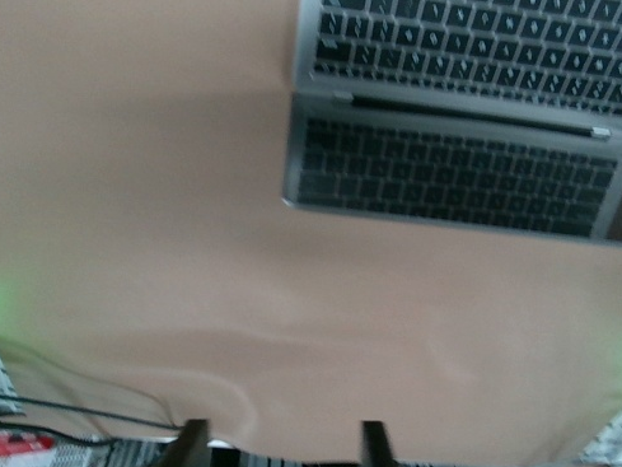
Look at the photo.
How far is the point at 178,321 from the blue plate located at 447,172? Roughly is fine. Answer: I'd need a view that shows the blue plate, and this one doesn't.
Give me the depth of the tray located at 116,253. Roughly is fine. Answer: I can't see the tray here.
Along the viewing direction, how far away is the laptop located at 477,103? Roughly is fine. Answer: Somewhere near 16 in.
